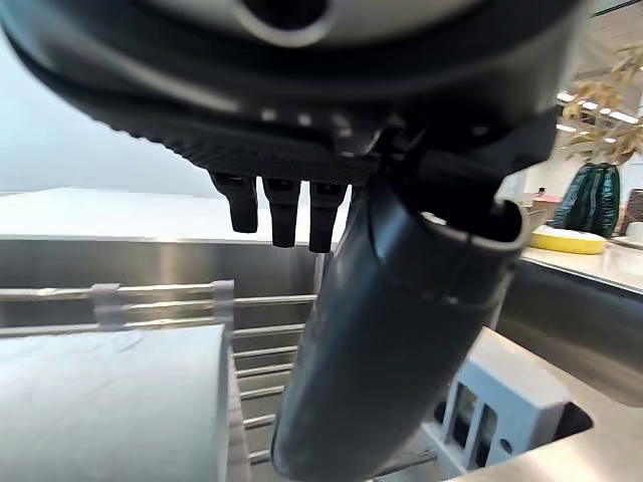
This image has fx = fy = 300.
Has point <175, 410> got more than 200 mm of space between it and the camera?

No.

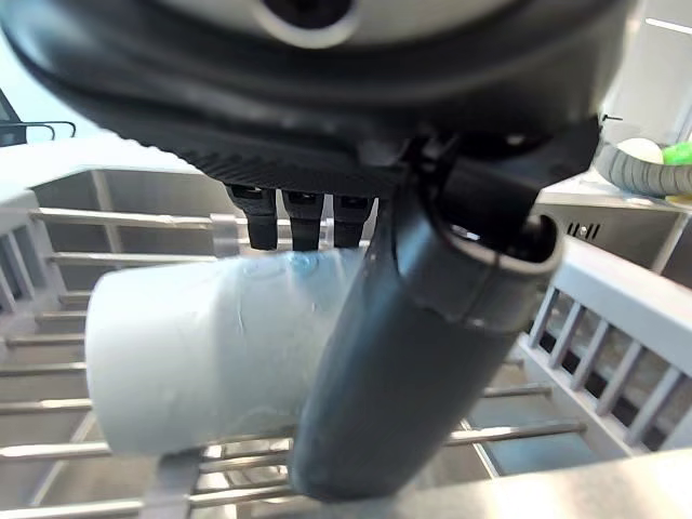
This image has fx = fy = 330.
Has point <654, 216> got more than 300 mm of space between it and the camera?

Yes.

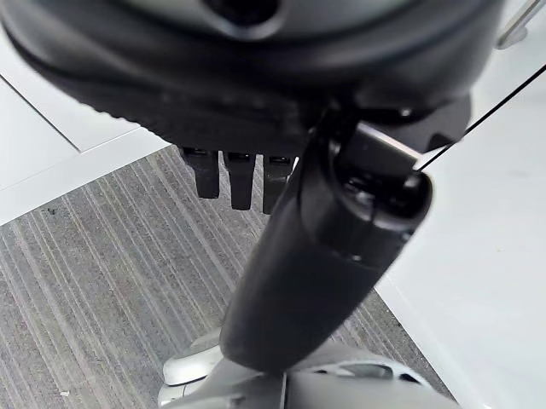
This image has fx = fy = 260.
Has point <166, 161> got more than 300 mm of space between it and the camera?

Yes.

